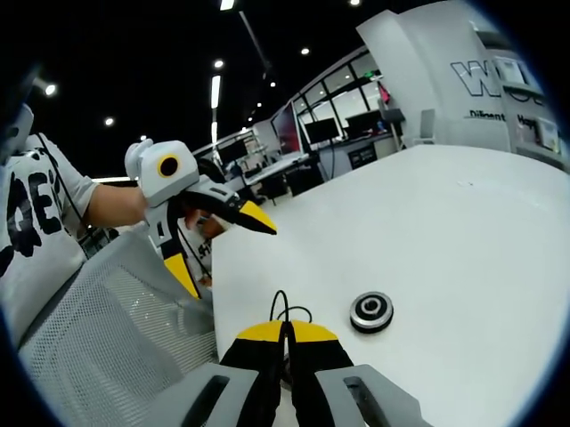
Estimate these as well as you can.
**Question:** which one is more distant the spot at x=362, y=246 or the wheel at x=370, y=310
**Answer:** spot at x=362, y=246

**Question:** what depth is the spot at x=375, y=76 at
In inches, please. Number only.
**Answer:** 83.4

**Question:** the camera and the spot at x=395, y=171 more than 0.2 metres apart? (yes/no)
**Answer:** yes

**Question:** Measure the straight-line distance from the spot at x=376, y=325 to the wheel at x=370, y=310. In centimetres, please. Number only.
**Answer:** 1.8

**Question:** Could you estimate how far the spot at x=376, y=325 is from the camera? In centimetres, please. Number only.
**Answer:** 13.5

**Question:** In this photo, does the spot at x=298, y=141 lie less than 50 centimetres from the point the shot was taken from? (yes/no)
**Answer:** no

